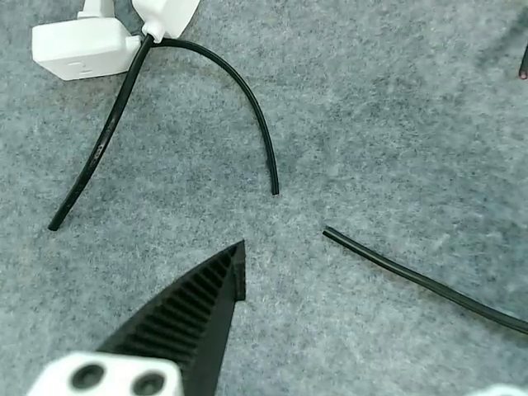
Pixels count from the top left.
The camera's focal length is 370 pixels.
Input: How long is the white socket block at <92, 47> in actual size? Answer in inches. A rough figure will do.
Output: 2 inches.
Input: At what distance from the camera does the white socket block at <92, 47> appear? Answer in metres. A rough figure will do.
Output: 0.19 metres.
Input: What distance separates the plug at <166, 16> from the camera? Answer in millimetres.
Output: 191 millimetres.
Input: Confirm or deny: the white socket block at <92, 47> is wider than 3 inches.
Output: No.
